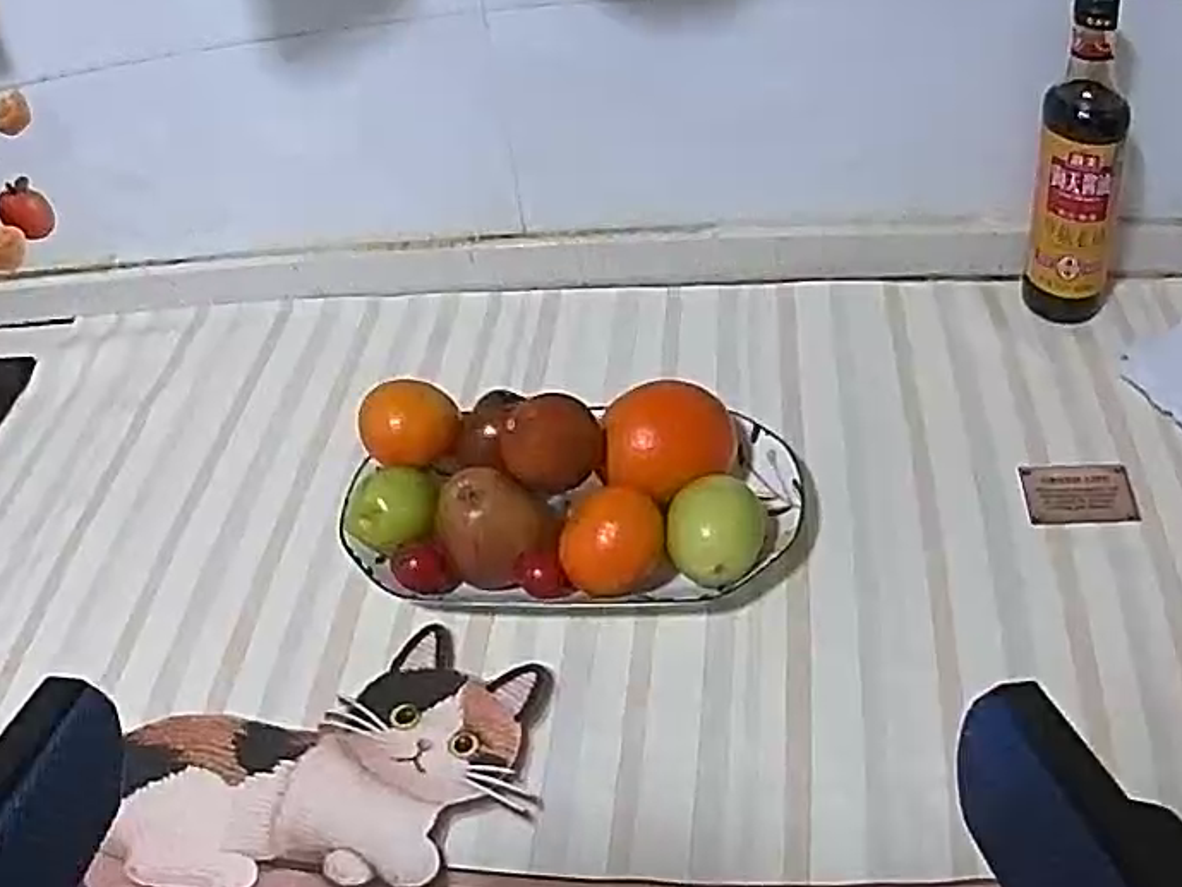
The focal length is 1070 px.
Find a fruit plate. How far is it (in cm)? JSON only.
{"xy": [786, 476], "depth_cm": 62.2}
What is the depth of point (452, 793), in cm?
52.1
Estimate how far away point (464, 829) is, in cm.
50.5
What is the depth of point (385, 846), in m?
0.501
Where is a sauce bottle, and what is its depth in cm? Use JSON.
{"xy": [1081, 120], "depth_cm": 62.5}
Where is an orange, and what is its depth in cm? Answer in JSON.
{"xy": [663, 438], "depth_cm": 59.2}
